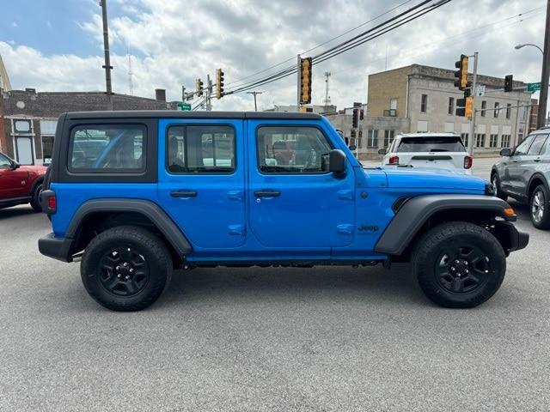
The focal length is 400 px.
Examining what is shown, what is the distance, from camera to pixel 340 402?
96.3 inches

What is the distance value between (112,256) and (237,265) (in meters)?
1.19

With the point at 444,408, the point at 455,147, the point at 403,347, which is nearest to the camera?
the point at 444,408

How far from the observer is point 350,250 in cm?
386

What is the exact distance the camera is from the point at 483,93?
976 inches

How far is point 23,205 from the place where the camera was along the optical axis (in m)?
11.0

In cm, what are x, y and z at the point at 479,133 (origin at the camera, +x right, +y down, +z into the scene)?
(2684, -955, 5266)

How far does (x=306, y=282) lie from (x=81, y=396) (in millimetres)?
2600

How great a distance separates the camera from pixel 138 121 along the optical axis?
12.3 ft

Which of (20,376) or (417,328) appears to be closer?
(20,376)

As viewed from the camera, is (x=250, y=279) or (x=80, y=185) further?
(x=250, y=279)

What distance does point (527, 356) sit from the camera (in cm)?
295

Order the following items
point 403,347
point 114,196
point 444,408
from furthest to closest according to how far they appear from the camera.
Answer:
point 114,196 → point 403,347 → point 444,408

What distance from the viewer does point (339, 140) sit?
377 centimetres

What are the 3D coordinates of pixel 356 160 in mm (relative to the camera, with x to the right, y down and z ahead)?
(768, -435, 3785)

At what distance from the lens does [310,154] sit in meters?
3.79

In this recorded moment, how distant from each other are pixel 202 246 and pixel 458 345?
92.1 inches

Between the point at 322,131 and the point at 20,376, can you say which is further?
the point at 322,131

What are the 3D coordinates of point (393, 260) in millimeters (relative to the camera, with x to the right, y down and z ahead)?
(1204, 556, 4082)

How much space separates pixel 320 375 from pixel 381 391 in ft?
1.36

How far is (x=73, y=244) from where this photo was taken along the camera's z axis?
3797 millimetres

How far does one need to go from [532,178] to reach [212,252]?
654 centimetres

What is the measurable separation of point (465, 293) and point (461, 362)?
1.04 meters
